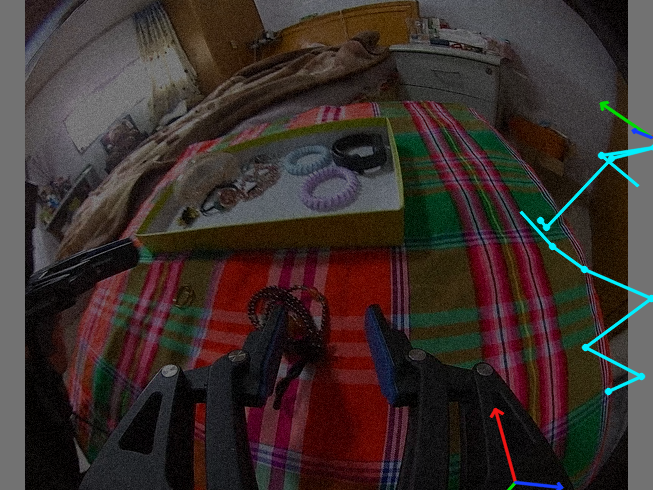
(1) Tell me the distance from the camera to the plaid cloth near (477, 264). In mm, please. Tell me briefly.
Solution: 127mm.
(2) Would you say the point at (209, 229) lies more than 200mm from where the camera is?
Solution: nope
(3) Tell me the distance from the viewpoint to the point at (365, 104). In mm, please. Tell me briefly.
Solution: It's 308mm away.
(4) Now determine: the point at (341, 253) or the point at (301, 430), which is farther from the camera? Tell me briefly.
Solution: The point at (341, 253) sits farther back.
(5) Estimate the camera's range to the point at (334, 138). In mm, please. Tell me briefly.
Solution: Roughly 237mm.
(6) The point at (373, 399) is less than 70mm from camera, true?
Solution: nope
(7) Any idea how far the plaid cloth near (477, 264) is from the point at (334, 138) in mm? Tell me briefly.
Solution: 196mm or so.
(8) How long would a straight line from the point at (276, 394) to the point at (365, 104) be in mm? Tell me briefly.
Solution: I'd say 380mm.
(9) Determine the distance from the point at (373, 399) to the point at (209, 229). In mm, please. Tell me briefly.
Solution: It comes to 160mm.
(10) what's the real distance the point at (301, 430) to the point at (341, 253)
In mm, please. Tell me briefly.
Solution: Somewhere around 114mm.
